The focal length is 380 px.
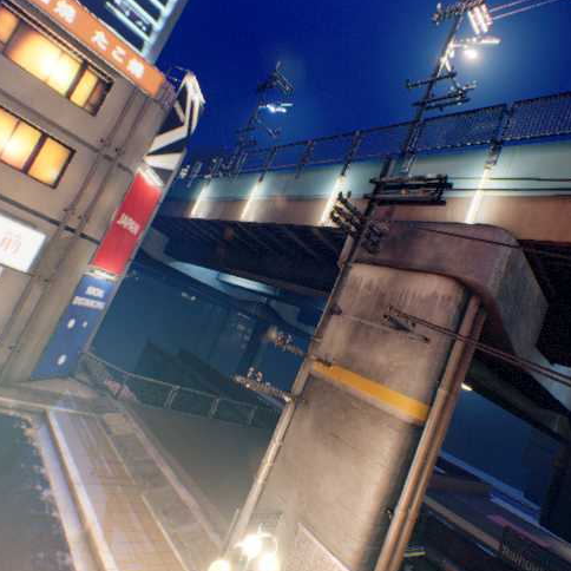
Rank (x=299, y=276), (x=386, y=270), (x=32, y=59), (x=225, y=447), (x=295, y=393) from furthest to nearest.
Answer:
1. (x=299, y=276)
2. (x=225, y=447)
3. (x=32, y=59)
4. (x=386, y=270)
5. (x=295, y=393)

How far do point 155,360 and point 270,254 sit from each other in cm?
1968

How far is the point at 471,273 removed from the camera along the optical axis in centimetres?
827

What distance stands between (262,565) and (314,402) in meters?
4.44

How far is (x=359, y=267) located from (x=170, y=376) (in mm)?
25491

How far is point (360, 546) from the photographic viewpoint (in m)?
7.85

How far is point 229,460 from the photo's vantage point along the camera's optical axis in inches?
570

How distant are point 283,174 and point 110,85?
7473 millimetres

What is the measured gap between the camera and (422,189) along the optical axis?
7.49 metres

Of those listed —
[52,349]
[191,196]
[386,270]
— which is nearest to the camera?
[386,270]

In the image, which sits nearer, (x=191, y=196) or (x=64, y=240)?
(x=64, y=240)

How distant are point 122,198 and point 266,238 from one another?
7.19 m

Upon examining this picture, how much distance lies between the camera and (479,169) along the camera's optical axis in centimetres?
997

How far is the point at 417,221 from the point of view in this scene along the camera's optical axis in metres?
9.67

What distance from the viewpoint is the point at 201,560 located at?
326 inches

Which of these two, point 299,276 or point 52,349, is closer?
point 52,349

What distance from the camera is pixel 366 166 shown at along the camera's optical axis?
12907 millimetres

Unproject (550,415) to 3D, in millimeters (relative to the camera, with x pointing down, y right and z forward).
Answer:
(6215, 12657, 18563)

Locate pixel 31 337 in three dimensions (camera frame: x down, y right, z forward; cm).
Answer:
(186, -907, 1326)

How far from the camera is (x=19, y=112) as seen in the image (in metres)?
11.9

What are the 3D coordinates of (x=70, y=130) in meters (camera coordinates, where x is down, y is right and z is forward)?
(-5.45, -7.56, 12.93)

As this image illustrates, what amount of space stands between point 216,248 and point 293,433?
16849 millimetres
